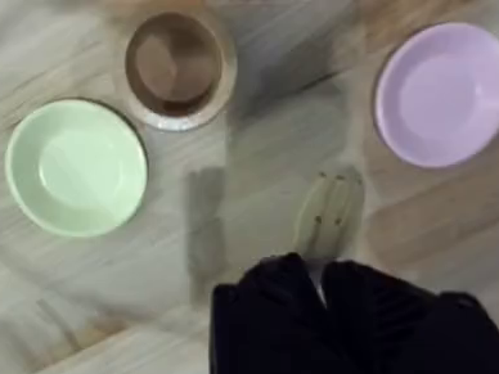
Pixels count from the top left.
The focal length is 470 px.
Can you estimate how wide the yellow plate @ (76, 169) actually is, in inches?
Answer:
~3.2 in
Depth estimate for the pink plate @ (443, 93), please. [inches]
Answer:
~10.7 in
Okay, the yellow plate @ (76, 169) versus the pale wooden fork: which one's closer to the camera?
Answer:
The pale wooden fork
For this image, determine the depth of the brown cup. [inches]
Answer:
~10.0 in
